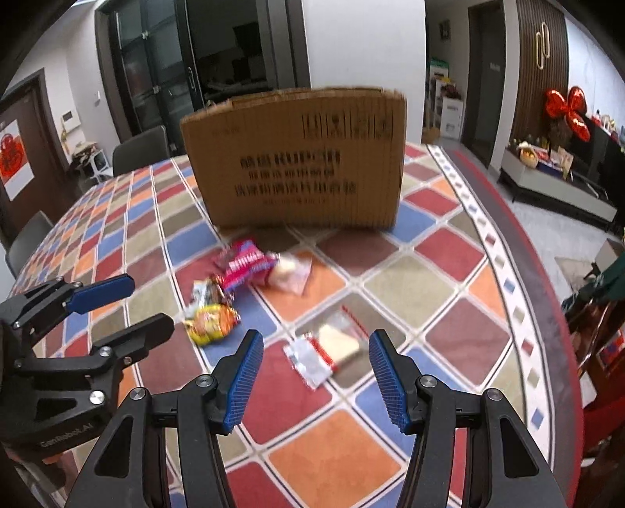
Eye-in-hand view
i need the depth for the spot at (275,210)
26.7 centimetres
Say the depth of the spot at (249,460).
12.6 centimetres
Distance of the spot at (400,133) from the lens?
18.3 centimetres
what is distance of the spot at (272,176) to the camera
23.4 centimetres
